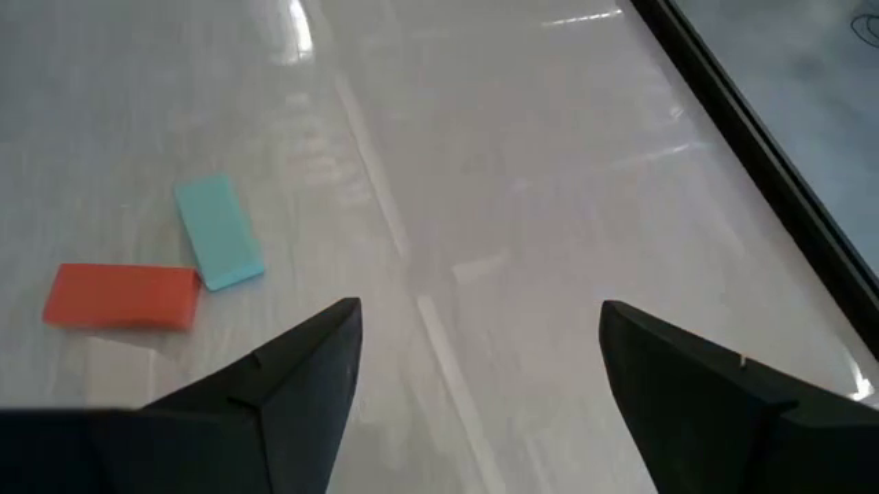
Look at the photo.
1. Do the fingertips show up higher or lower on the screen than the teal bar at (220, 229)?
The fingertips are lower in the 2D image.
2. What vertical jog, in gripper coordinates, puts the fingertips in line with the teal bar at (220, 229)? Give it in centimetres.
It's 2.1 centimetres down.
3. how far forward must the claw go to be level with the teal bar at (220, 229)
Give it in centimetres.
About 13.1 centimetres along the axis.
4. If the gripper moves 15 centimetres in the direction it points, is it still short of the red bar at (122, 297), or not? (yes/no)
no
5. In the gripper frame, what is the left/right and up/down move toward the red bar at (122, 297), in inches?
Shift 6.6 inches left and 1.8 inches down.
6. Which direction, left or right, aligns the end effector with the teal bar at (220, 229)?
Left for the teal bar at (220, 229).
